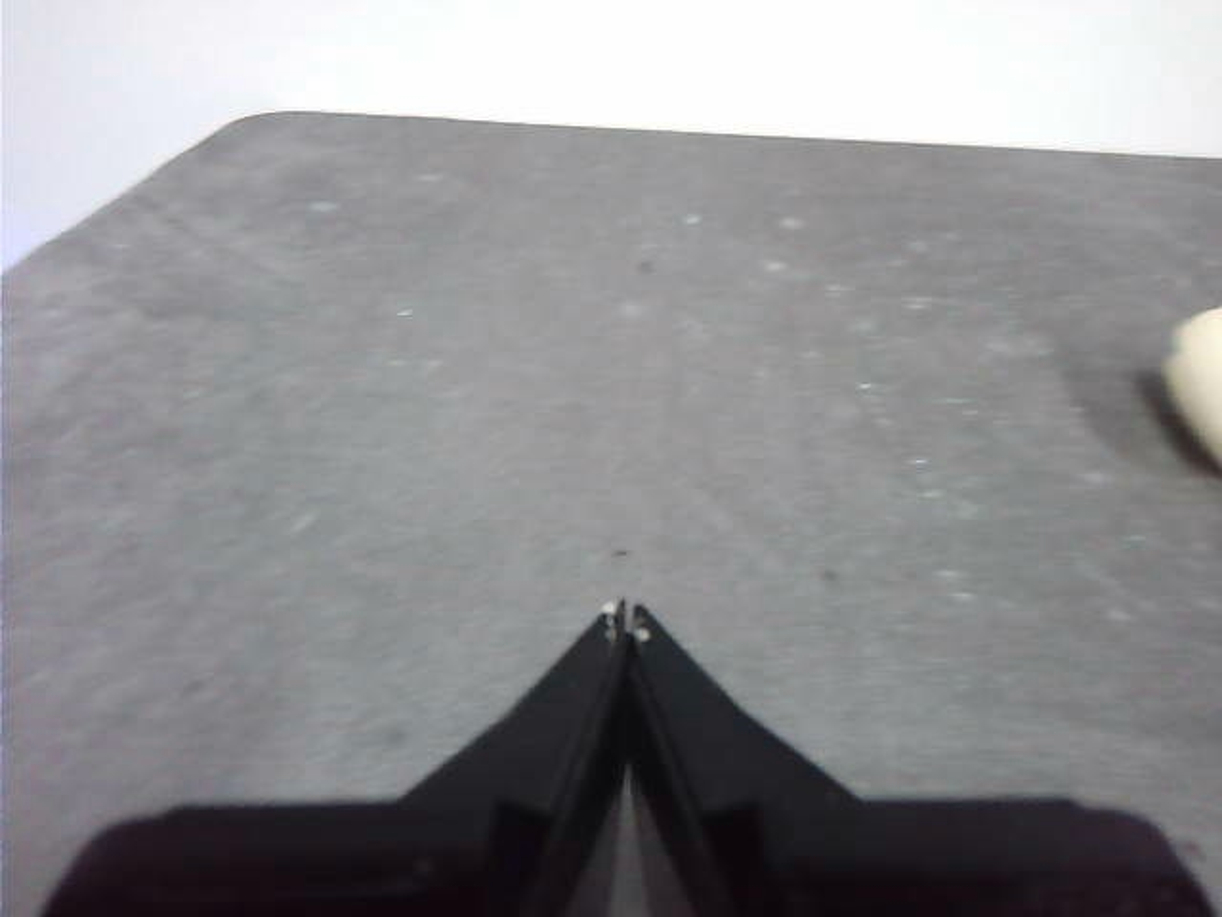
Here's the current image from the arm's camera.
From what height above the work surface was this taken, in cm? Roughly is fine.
21

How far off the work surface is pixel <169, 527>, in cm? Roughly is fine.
0

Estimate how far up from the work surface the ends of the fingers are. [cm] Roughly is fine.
11

